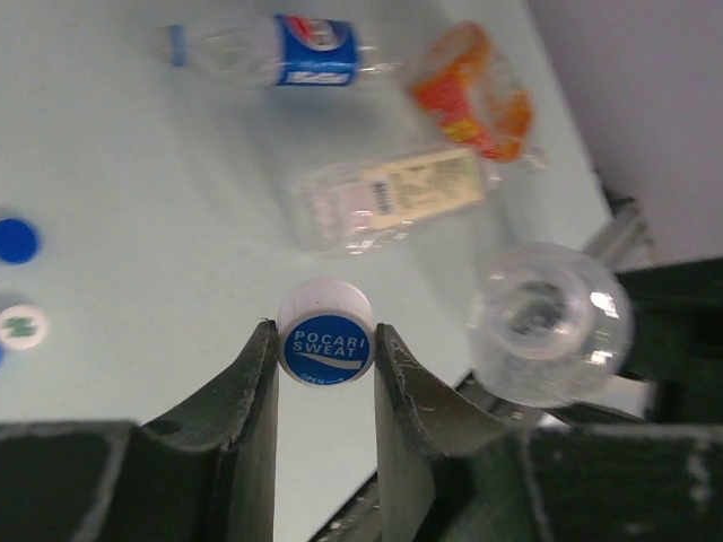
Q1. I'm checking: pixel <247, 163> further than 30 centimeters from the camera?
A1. Yes

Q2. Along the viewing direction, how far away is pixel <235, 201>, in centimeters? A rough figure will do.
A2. I'd say 41 centimeters.

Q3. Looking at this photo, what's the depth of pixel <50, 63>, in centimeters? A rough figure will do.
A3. About 34 centimeters from the camera.

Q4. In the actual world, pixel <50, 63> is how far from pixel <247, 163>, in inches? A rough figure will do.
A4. Looks like 6 inches.

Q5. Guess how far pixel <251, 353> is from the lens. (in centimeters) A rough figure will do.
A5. I'd estimate 11 centimeters.

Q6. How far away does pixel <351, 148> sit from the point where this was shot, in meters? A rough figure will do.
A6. 0.49 meters, roughly.

